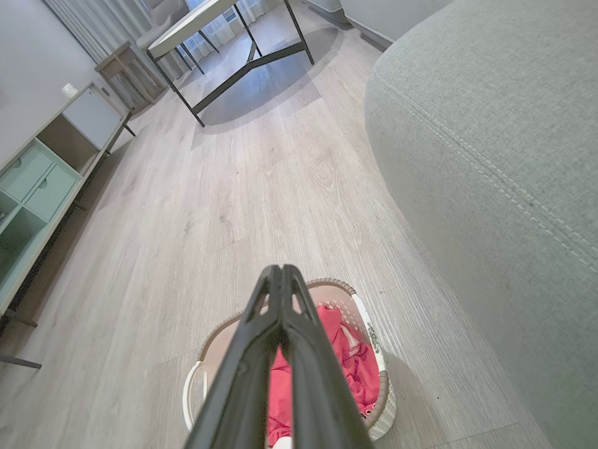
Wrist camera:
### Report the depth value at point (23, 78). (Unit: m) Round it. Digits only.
2.4

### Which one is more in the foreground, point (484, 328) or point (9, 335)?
point (484, 328)

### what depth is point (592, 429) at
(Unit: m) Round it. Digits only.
0.2

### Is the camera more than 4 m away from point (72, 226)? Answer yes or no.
No

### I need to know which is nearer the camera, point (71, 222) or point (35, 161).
point (35, 161)

